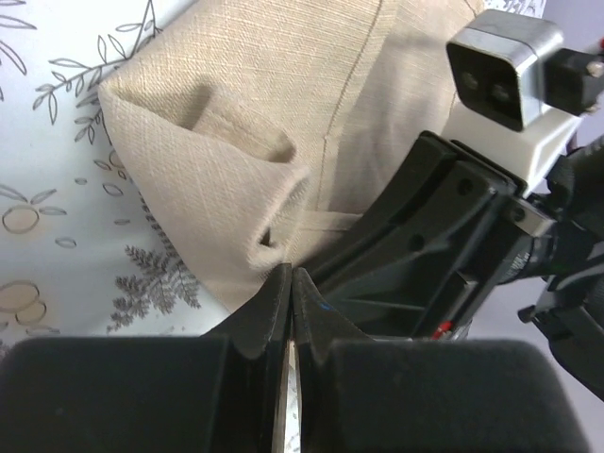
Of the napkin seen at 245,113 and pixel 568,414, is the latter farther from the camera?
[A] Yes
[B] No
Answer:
B
